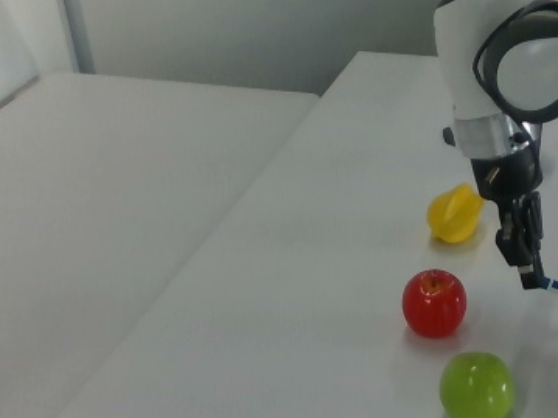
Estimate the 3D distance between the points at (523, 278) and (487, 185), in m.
0.129
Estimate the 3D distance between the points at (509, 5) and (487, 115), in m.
0.114
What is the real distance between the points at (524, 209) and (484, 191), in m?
0.051
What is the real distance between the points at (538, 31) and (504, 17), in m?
0.112
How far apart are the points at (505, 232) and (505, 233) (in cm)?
0.2
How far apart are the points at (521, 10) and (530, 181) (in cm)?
18.7
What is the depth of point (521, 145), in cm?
103.6
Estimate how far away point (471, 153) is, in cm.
105.7
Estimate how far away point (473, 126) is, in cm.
103.5
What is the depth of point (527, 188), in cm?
106.2
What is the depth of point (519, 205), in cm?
108.0
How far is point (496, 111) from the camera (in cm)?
102.4
